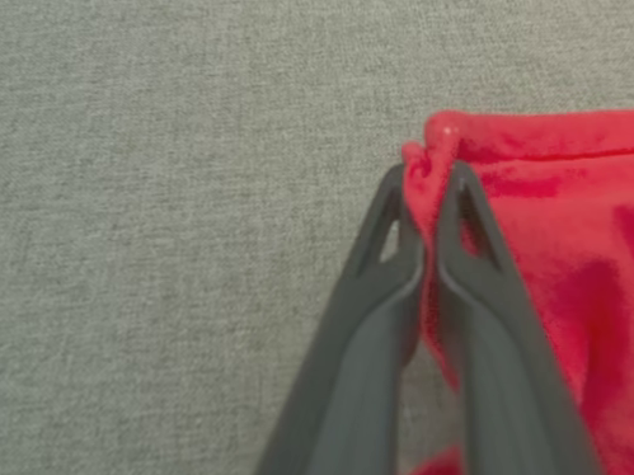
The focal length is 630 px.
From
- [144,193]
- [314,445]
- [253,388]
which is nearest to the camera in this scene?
[314,445]

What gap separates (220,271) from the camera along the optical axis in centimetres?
14.5

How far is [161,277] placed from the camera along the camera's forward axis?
0.146 m

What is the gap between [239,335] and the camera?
137 millimetres

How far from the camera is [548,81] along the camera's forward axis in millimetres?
161

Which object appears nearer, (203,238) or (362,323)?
(362,323)

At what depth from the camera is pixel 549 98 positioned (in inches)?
6.21

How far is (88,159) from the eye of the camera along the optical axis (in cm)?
16.6

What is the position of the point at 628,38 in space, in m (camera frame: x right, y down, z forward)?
(0.092, -0.058, 0.167)

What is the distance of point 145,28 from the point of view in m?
0.190

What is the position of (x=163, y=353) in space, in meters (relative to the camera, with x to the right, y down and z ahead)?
(-0.031, 0.023, 0.137)

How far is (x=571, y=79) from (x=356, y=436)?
0.132m

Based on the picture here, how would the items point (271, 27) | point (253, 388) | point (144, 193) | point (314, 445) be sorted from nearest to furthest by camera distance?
point (314, 445) → point (253, 388) → point (144, 193) → point (271, 27)

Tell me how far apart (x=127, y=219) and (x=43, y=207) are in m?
0.022

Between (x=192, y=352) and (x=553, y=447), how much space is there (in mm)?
90

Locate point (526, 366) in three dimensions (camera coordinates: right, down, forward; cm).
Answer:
(2.3, 1.4, 6.8)

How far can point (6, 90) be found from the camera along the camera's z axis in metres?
0.182

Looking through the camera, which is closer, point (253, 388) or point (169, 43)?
point (253, 388)

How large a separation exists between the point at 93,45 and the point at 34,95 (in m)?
0.023

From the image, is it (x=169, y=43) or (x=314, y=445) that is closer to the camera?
(x=314, y=445)

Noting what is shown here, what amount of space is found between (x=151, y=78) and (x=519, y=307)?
13.7 cm

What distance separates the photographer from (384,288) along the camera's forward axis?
80 millimetres

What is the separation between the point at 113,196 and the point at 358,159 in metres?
0.061
